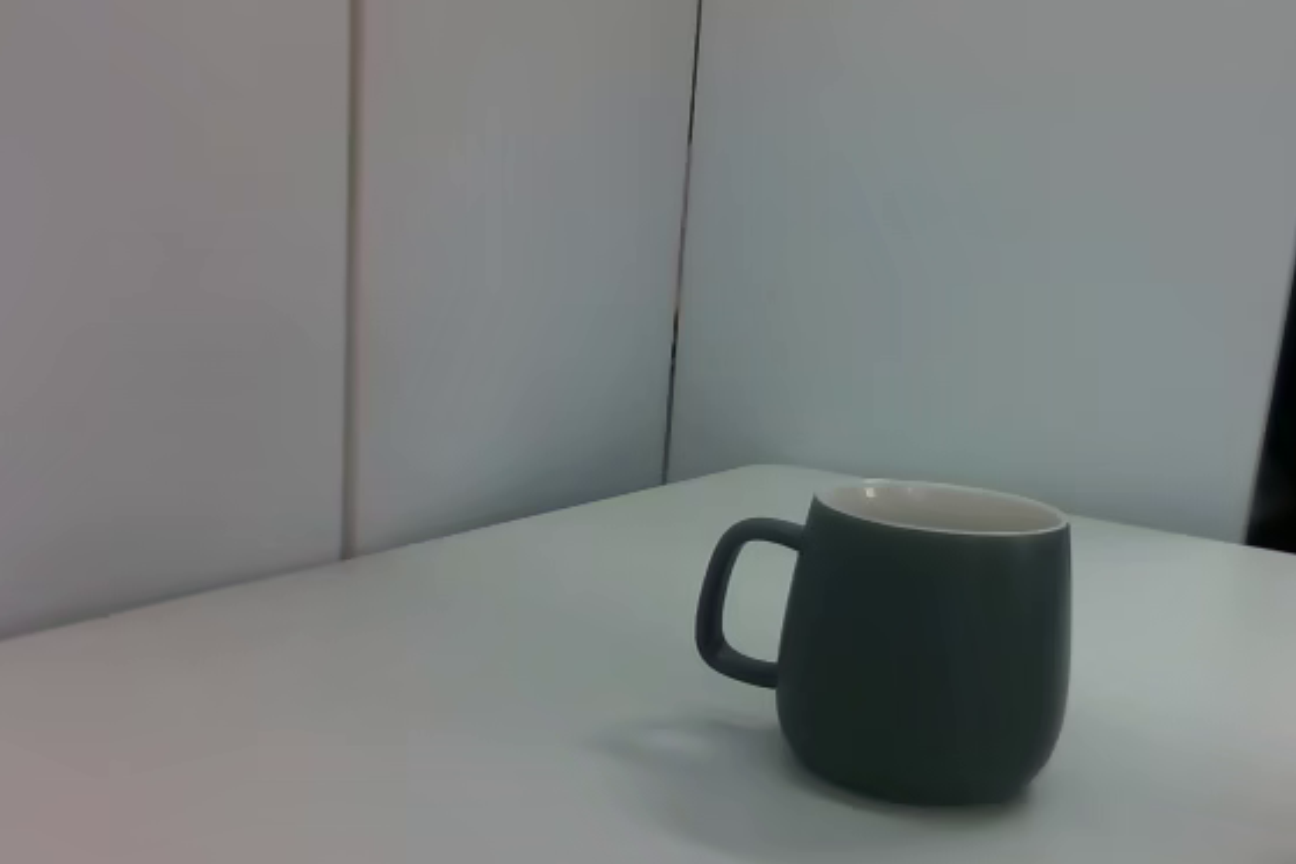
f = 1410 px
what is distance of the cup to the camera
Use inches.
Around 16.7 in
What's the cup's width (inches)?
Around 5.0 in
